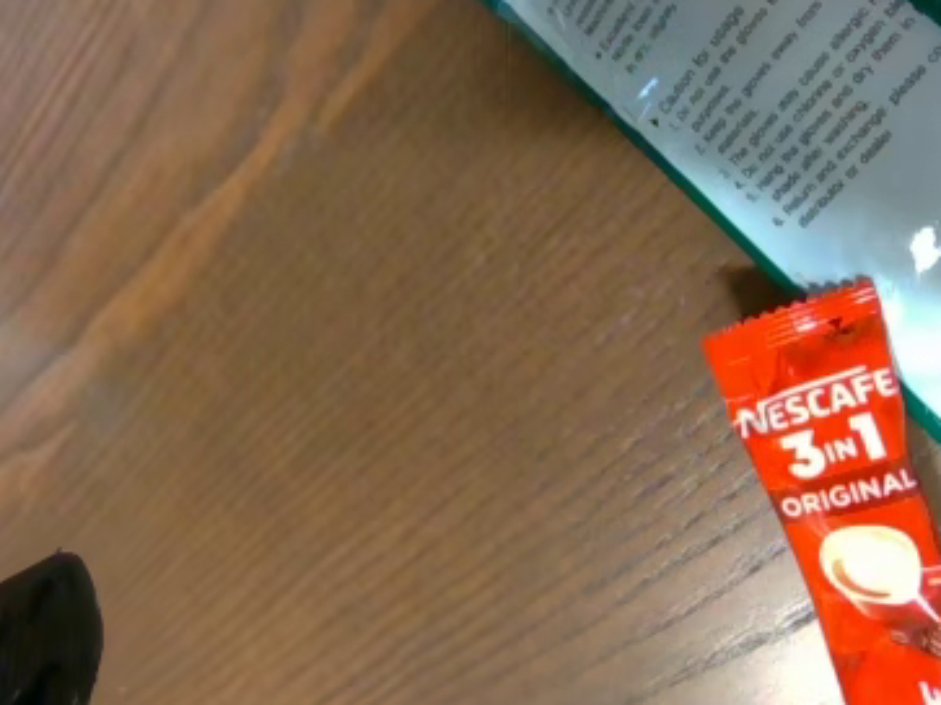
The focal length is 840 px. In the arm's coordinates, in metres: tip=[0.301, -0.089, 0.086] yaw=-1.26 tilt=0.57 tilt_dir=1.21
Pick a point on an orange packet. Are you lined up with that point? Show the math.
Orange packet: at (804, 361)
Where the gripper would land: (716, 447)
Gap right in the picture ≈ 0.019 m
Gap up in the picture ≈ 0.021 m
Picture right, in the arm's axes = (cos(yaw), sin(yaw)) = (cos(-1.26), sin(-1.26)) = (0.306, -0.952)
Picture up, in the arm's axes = (-sin(yaw), cos(yaw)) = (0.952, 0.306)
Move = gap right × picture right + gap up × picture up = 0.019 × (0.306, -0.952) + 0.021 × (0.952, 0.306) = (0.026, -0.012) m
New position = tip + move = (0.301, -0.089) + (0.026, -0.012) = (0.327, -0.101) m
Distance to move = √(0.026² + (-0.012)²) = 0.029 m
Lined up (within 0.02 m)? 0.029 ≥ 0.02, so no
